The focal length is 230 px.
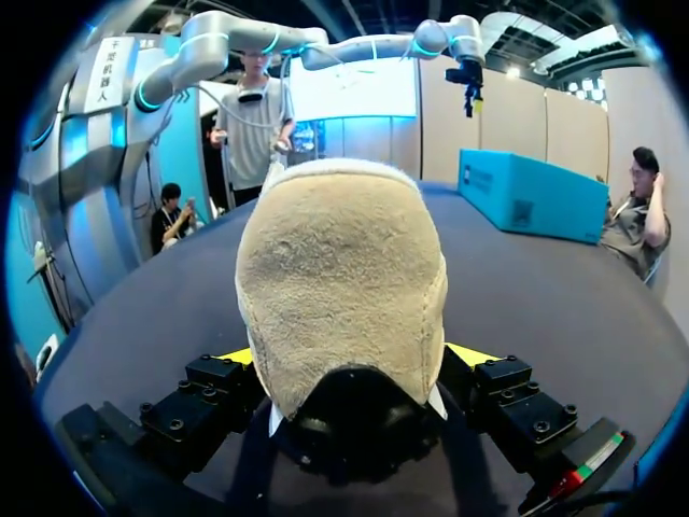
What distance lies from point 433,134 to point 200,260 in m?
1.996

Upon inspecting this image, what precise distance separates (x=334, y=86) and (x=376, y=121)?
0.484 m

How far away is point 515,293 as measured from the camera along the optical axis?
0.632 feet

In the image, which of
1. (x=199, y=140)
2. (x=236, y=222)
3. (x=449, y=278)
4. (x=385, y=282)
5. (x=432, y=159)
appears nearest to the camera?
(x=385, y=282)

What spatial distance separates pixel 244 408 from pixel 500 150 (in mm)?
2463

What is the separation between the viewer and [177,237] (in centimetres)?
158.9

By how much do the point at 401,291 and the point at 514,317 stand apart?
172 millimetres

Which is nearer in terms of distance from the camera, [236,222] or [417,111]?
[236,222]

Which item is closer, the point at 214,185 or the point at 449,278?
the point at 449,278

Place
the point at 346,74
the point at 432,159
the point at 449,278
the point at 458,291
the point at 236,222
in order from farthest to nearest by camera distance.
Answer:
the point at 432,159, the point at 346,74, the point at 236,222, the point at 449,278, the point at 458,291

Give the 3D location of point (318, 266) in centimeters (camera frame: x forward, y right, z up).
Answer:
(5.3, -1.0, 0.0)

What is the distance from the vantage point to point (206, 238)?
1.212ft

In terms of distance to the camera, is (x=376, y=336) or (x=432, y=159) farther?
(x=432, y=159)

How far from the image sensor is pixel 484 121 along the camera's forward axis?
63.09 inches

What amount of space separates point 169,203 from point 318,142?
1550 millimetres

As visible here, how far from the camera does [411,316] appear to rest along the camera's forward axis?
0.055 m

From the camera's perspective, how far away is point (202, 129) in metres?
1.954

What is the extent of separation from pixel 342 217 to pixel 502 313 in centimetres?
18.4

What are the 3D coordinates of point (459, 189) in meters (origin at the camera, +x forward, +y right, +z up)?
(0.620, 0.304, 0.232)

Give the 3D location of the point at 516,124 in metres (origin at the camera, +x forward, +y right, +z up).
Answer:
(1.519, 1.548, 1.389)

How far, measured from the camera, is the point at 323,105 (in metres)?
1.548

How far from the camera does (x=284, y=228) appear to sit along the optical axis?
5.1 cm

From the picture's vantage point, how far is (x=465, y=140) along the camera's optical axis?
5.578 ft
